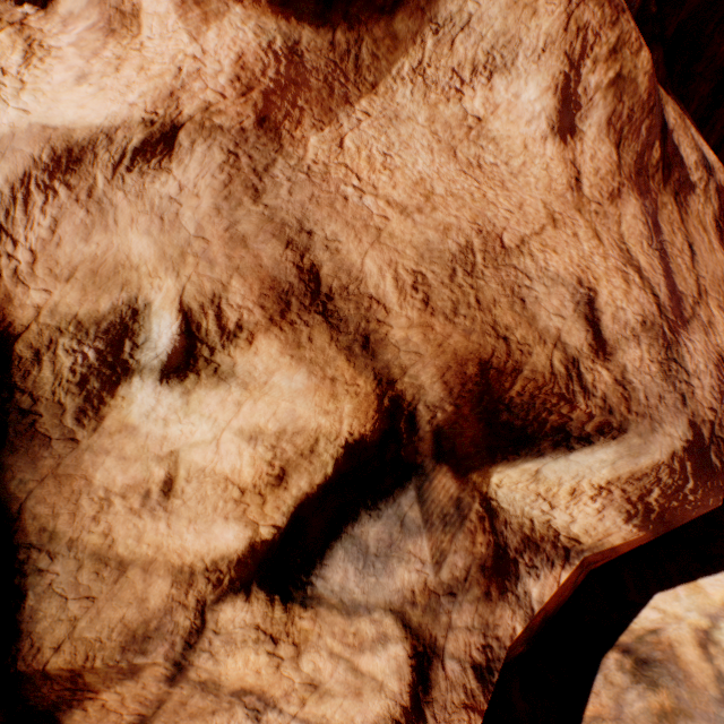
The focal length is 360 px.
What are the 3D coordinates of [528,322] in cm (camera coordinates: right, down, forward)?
(99, -23, 215)

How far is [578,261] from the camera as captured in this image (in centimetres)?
247

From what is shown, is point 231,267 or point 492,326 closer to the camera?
point 231,267

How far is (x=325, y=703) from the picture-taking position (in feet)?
6.58

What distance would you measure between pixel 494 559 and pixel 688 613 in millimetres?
2295

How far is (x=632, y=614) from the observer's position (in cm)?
346

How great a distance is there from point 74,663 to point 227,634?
73cm

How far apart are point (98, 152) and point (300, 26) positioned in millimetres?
1574

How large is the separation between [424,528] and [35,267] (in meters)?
2.68

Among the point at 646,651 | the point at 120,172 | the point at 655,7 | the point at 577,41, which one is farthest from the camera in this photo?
the point at 655,7

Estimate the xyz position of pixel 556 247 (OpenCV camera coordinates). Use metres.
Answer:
(1.32, -0.78, 2.46)

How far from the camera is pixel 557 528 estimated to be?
2553mm

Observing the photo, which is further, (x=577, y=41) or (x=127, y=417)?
(x=577, y=41)

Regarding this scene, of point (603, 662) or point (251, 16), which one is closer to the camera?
point (251, 16)

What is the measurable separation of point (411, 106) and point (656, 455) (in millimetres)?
2882

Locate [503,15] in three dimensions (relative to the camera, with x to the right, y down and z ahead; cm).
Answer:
(108, -263, 274)

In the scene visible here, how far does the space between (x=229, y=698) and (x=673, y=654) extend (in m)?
3.54

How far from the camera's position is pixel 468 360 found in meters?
2.02

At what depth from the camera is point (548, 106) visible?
111 inches

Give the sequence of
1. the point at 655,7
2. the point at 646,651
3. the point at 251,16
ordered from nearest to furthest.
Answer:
the point at 251,16 → the point at 646,651 → the point at 655,7

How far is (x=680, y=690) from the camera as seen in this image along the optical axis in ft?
9.36

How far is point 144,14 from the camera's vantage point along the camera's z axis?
6.57ft

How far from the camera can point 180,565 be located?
2.01 m
